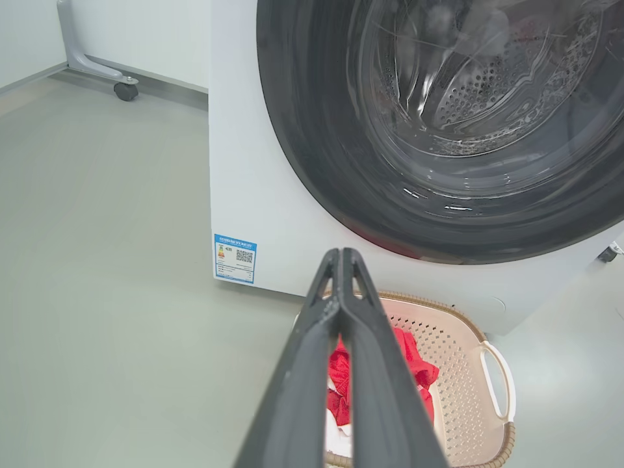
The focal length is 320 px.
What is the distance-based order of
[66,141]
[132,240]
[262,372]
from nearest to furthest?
[262,372] < [132,240] < [66,141]

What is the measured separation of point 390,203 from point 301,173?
118mm

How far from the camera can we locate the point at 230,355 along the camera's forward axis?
1.719 ft

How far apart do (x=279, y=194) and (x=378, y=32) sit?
222 mm

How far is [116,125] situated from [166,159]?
0.706ft

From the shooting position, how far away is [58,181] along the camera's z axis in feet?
2.387

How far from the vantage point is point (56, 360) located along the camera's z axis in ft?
1.534

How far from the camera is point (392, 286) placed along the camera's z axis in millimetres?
538

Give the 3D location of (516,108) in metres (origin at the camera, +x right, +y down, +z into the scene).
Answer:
(0.240, -0.148, 0.354)

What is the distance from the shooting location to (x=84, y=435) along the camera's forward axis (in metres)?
0.408

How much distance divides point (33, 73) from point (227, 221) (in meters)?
0.798

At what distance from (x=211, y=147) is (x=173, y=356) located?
330 millimetres

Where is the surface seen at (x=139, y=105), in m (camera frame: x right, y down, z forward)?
(-0.541, -0.404, 1.047)

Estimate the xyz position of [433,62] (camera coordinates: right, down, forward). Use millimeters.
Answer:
(130, -185, 335)

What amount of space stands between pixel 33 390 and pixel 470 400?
61.6 centimetres

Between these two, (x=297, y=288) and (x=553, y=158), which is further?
(x=297, y=288)

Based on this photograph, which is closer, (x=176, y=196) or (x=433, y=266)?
(x=433, y=266)

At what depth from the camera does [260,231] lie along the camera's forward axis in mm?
490

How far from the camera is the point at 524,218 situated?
39.0 centimetres

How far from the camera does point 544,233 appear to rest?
39.0 centimetres

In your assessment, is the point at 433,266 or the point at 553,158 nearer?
the point at 553,158

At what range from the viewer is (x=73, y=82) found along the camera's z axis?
1.061m

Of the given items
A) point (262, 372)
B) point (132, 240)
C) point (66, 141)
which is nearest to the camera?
point (262, 372)
